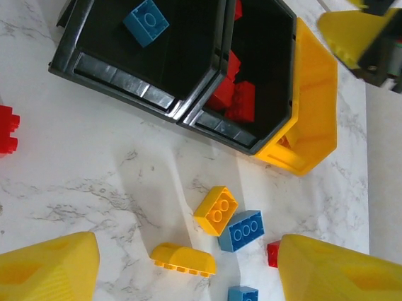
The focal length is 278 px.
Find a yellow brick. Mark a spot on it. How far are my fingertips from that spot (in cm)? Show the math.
Where the fingertips would meet: at (188, 247), depth ≈ 9.5 cm
Yellow brick: at (215, 210), depth ≈ 30.7 cm
Forward = object depth - fingertip depth = 30.7 - 9.5 = 21.2 cm
Right of the fingertips ≈ 3.2 cm
Down from the fingertips ≈ 2.4 cm
Distance = √(forward² + right² + down²) = √(21.2² + 3.2² + 2.4²) = 21.6 cm
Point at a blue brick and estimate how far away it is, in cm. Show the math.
Location: (241, 231)
Edges: (233, 217), (249, 243)
Size in pixels = √((249 - 233)² + (243 - 217)²) = 31 px
Physical size ≈ 3.7 cm
Distance = focal length × physical size / size in pixels = 278 × 3.7 / 31 = 33.2 cm
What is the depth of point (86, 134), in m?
0.244
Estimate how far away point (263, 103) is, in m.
0.342
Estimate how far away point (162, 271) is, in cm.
28.0
